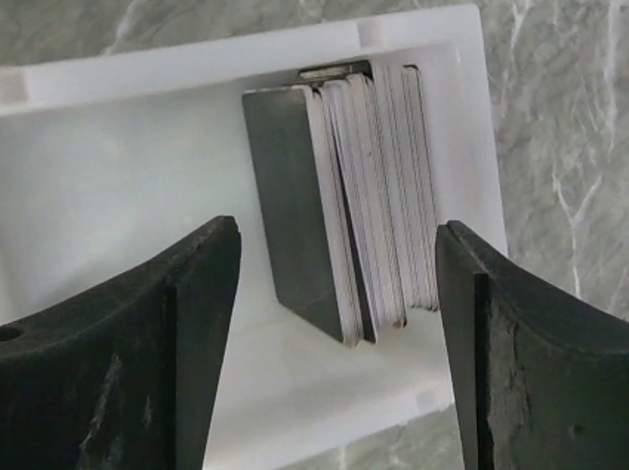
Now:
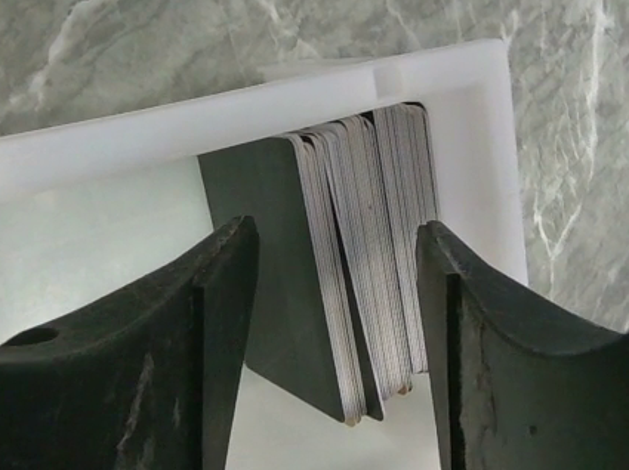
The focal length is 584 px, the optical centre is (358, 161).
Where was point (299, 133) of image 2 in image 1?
[311, 85]
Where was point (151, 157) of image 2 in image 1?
[178, 87]
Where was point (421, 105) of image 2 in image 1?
[416, 67]
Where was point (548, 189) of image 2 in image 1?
[566, 158]
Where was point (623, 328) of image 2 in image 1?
out of view
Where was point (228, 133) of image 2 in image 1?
[237, 71]
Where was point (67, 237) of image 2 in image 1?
[130, 183]
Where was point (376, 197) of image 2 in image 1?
[374, 139]
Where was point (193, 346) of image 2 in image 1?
on the gripper
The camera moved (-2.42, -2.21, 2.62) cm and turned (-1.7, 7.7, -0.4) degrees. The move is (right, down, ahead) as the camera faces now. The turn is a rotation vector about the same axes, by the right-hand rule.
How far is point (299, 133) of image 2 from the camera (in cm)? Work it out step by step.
Same point in image 1: (311, 85)
Lens distortion: small
Without the rotation = (311, 85) rotated by (1.7, -7.7, 0.4) degrees = (231, 65)
Shift in x = 231 − 299 = -68 px
Pixels from centre = 231 − 358 = -127 px
Depth = (focal length × move right − pixels from centre × move ahead) / shift = (584 × (-2.42) − (-127) × 2.62) / (-68) = (-1413.28 − (-332.74)) / (-68) = -1080.54 / (-68) = 15.9 cm
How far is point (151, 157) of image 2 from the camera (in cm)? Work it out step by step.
Same point in image 1: (178, 87)
Lens distortion: small
Without the rotation = (178, 87) rotated by (1.7, -7.7, 0.4) degrees = (87, 63)
Shift in y = 63 − 157 = -94 px
Pixels from centre = 63 − 161 = -98 px
Depth = (focal length × move down − pixels from centre × move ahead) / shift = (584 × (-2.21) − (-98) × 2.62) / (-94) = (-1290.64 − (-256.76)) / (-94) = -1033.88 / (-94) = 11.0 cm
